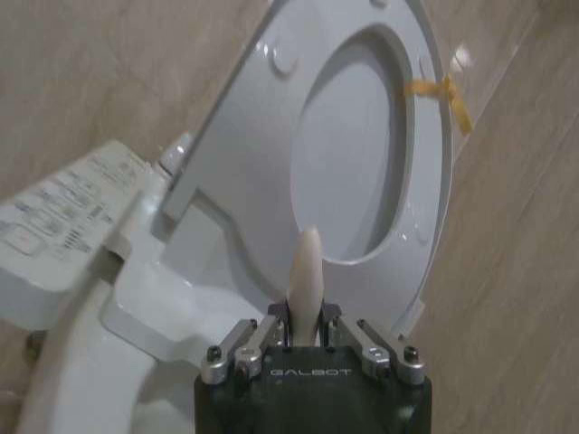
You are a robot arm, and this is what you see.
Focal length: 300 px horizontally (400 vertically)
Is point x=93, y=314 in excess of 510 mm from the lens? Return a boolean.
false
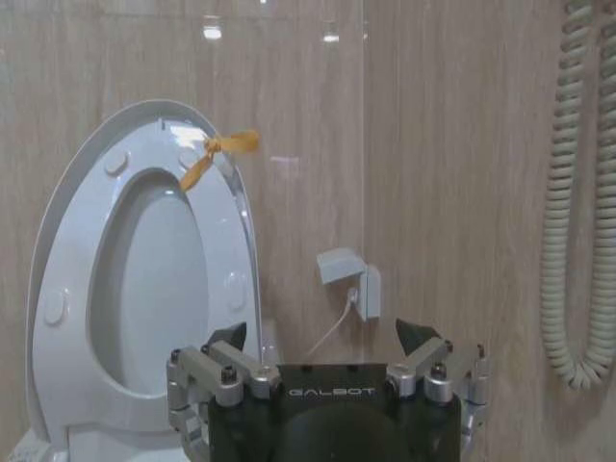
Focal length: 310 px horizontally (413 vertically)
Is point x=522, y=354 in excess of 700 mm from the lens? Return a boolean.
false
